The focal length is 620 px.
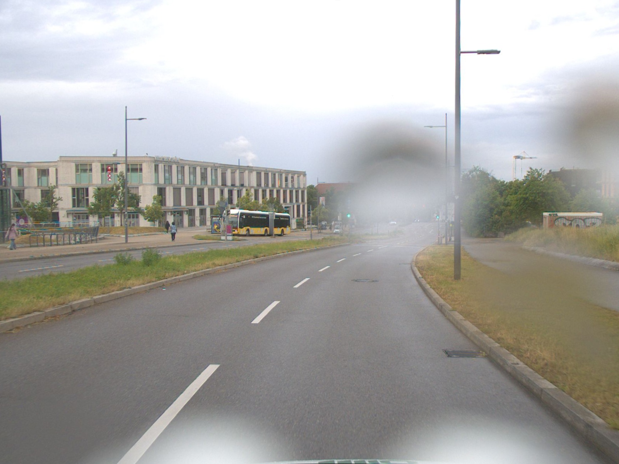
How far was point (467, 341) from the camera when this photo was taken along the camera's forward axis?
8.62 metres

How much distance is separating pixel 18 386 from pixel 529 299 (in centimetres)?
941

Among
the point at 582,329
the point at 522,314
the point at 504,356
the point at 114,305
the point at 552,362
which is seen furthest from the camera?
the point at 114,305

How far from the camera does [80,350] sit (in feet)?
25.6

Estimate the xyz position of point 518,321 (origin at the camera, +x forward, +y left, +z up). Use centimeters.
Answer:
(942, -319, -131)

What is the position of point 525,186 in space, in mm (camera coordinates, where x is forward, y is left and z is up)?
(67012, -23440, 4724)

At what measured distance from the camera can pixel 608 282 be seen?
598 inches

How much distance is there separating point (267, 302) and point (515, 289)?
5749mm

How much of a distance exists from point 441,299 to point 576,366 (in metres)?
6.48

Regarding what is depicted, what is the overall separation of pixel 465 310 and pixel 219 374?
560 cm

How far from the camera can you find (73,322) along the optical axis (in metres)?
9.98

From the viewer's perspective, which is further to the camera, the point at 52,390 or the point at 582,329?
the point at 582,329

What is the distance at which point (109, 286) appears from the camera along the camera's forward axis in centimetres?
1402

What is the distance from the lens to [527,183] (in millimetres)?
67080

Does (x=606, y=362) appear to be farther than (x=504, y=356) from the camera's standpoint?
No

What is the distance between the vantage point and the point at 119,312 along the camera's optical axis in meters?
11.2

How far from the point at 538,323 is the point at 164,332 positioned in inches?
219

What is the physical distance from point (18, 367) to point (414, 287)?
11.4 m

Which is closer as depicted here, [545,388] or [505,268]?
[545,388]

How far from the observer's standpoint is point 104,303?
12.2 metres

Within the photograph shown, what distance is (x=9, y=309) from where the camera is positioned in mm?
9837

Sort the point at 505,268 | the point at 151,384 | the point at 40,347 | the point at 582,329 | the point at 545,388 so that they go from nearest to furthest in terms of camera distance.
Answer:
1. the point at 545,388
2. the point at 151,384
3. the point at 40,347
4. the point at 582,329
5. the point at 505,268

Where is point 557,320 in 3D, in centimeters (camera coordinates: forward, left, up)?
(941, -379, -130)
